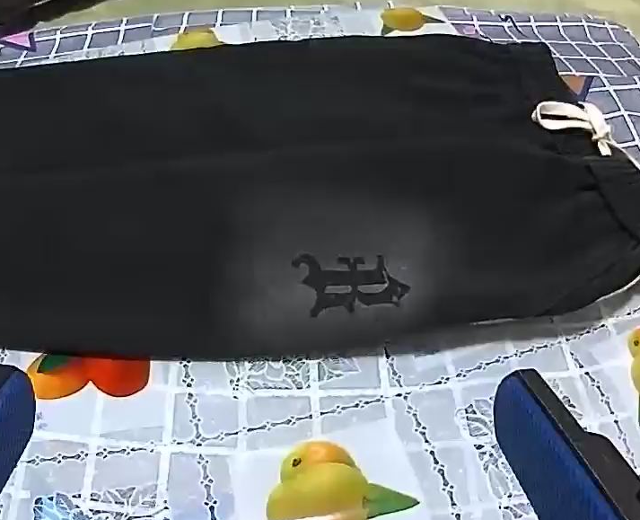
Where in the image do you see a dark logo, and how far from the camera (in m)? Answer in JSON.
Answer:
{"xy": [348, 285], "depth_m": 0.355}

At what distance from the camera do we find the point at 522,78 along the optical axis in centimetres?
50.7

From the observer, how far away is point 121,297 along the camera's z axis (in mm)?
343

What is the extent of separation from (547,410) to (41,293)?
333 mm

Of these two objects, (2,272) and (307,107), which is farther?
(307,107)

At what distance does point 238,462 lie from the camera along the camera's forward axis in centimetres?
29.2

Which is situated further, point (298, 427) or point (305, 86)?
point (305, 86)

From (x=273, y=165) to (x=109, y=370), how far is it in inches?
7.57

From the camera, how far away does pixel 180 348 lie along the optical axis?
1.081ft

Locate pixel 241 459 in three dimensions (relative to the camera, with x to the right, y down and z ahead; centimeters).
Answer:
(-4.2, 11.2, 29.3)

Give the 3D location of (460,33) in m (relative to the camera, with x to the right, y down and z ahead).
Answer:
(0.172, -0.263, 0.604)

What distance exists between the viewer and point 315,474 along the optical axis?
28.9 centimetres

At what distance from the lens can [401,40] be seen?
545 mm

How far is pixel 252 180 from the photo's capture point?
403 millimetres

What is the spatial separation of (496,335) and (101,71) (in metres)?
0.448

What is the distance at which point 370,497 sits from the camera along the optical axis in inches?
11.07

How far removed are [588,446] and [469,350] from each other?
26.6 cm

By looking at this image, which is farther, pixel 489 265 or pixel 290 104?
pixel 290 104
